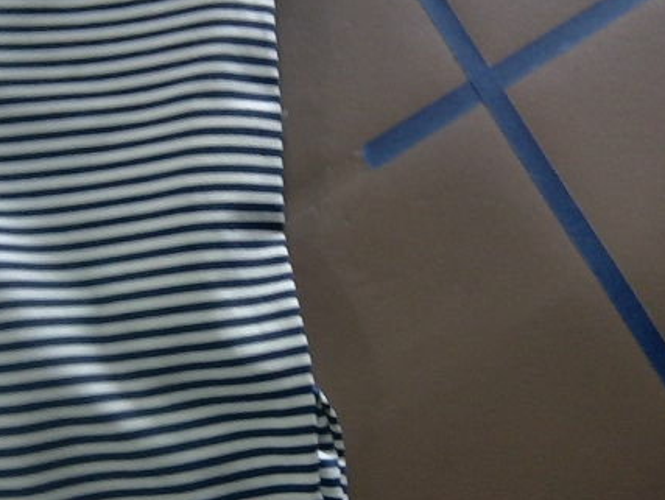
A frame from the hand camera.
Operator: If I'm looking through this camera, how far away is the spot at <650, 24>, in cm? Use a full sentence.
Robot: The distance between the lens and the spot at <650, 24> is 31.6 cm.
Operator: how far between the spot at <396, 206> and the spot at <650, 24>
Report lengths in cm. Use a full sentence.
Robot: The real-world distance between the spot at <396, 206> and the spot at <650, 24> is approximately 14.1 cm.
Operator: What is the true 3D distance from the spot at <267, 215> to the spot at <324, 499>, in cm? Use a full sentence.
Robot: The direct distance between the spot at <267, 215> and the spot at <324, 499> works out to 10.7 cm.
